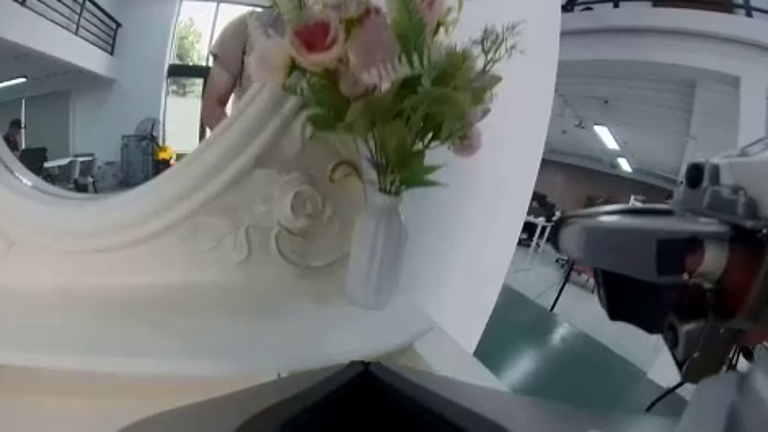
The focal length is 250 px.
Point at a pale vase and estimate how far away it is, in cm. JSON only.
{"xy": [375, 251], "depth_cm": 24.4}
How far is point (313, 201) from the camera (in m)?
0.256
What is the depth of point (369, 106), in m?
0.151
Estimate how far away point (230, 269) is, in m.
0.261
